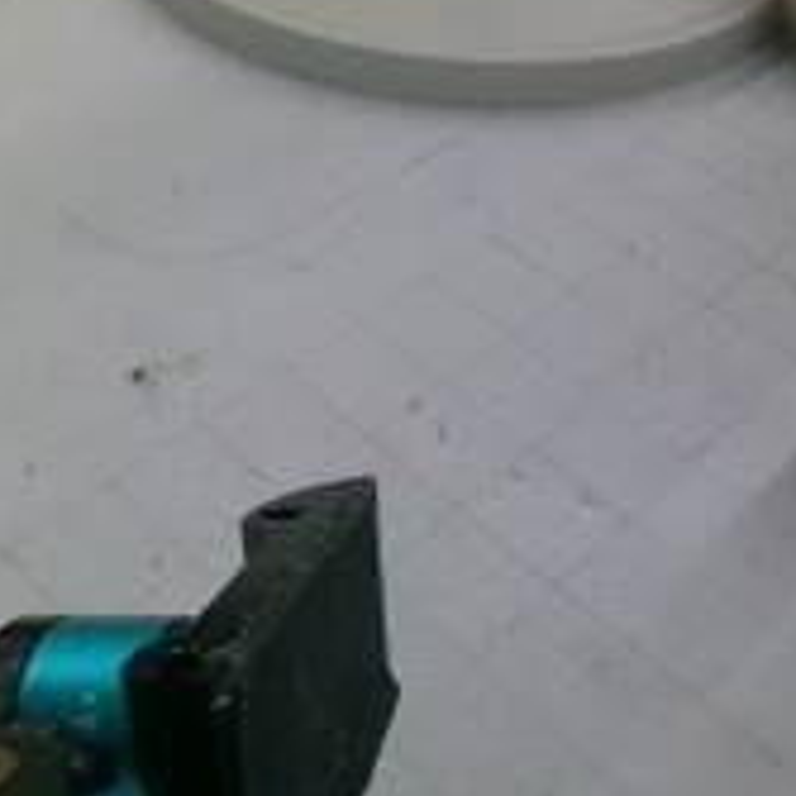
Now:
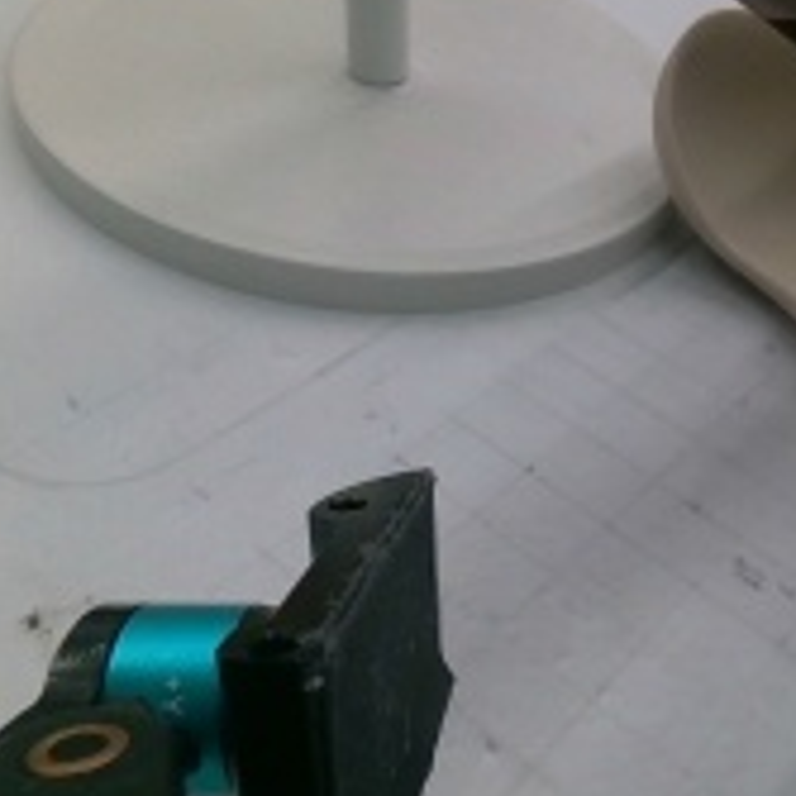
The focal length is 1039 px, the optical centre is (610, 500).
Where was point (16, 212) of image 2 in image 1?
[121, 19]
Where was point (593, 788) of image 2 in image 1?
[693, 541]
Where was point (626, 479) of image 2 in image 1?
[730, 261]
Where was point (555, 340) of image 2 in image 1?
[656, 134]
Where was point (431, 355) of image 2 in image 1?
[529, 146]
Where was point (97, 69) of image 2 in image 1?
out of view
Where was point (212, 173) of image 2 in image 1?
out of view
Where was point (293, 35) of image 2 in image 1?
out of view
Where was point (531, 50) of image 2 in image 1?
out of view
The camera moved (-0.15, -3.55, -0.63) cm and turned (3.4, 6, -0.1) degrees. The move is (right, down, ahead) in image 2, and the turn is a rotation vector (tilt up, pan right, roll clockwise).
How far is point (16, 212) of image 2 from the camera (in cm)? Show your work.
Match in image 1: (121, 19)
Lens distortion: small
With the camera's turn undone = (121, 19) rotated by (-3.4, -6, 0.1) degrees = (-3, 66)
Shift in y = 66 − 212 = -146 px
Pixels from centre = 66 − 500 = -434 px
Depth = (focal length × move down − pixels from centre × move ahead) / shift = (1039 × (-3.55) − (-434) × (-0.63)) / (-146) = (-3688.45 − 273.42) / (-146) = -3961.87 / (-146) = 27.1 cm
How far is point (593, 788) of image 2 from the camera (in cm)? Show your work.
Match in image 1: (693, 541)
Lens distortion: small
With the camera's turn undone = (693, 541) rotated by (-3.4, -6, 0.1) degrees = (584, 603)
Shift in y = 603 − 788 = -185 px
Pixels from centre = 603 − 500 = 103 px
Depth = (focal length × move down − pixels from centre × move ahead) / shift = (1039 × (-3.55) − 103 × (-0.63)) / (-185) = (-3688.45 − (-64.89)) / (-185) = -3623.56 / (-185) = 19.6 cm
